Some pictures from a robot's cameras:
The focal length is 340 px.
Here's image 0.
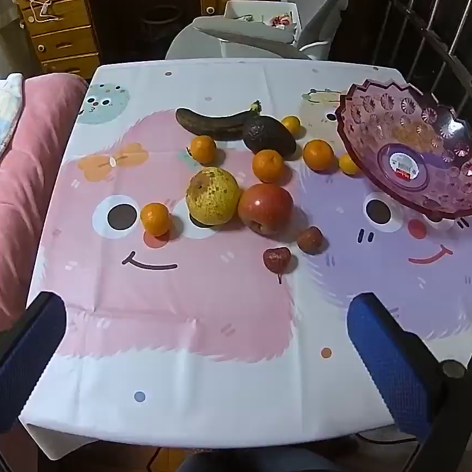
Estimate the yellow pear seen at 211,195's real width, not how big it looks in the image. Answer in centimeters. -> 6.6
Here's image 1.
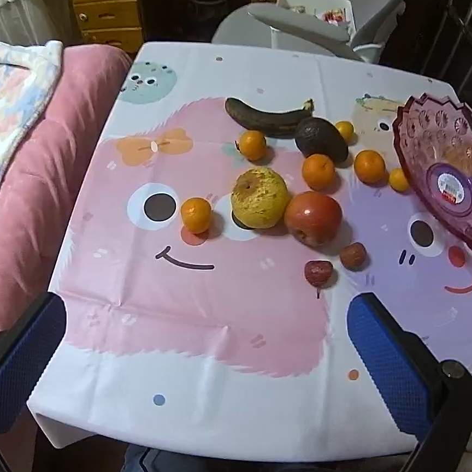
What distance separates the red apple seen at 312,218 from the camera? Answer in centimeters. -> 35.0
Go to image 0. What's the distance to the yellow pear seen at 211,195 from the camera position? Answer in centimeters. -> 39.8
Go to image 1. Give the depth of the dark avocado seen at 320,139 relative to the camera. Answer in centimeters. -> 42.5
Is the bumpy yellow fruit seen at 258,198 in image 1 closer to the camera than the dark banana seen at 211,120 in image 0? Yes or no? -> yes
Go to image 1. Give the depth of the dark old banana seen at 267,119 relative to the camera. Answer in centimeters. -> 46.8
